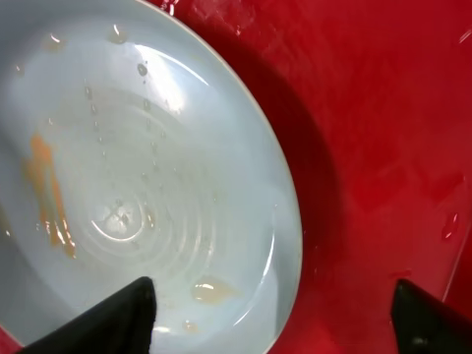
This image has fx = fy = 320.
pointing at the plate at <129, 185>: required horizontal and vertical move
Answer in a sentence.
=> The horizontal and vertical correction to target the plate at <129, 185> is 6.4 cm to the left and 0.9 cm up.
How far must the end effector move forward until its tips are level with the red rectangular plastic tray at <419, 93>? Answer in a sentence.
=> In the gripper's forward direction, the gap from the tips to the red rectangular plastic tray at <419, 93> measures 4.2 cm.
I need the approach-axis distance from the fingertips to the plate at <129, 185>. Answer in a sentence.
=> Along the gripper's pointing direction, the plate at <129, 185> lies ahead of the fingertips by 5.3 cm.
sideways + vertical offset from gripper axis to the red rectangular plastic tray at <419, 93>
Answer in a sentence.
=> The in-plane displacement between the gripper axis and the red rectangular plastic tray at <419, 93> amounts to 5.1 cm to the right and 5.1 cm up.
